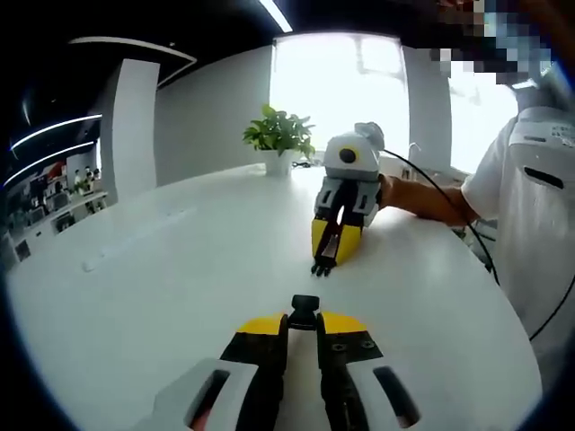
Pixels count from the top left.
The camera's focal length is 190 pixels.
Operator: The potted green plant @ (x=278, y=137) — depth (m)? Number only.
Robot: 0.804
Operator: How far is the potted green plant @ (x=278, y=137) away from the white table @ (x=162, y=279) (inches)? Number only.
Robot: 30.9
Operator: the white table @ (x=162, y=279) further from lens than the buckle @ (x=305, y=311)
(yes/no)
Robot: yes
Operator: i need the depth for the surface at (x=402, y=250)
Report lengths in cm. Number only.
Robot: 24.2
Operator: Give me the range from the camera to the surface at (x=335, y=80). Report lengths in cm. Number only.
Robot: 178.1
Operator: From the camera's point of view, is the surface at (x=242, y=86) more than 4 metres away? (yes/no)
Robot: no
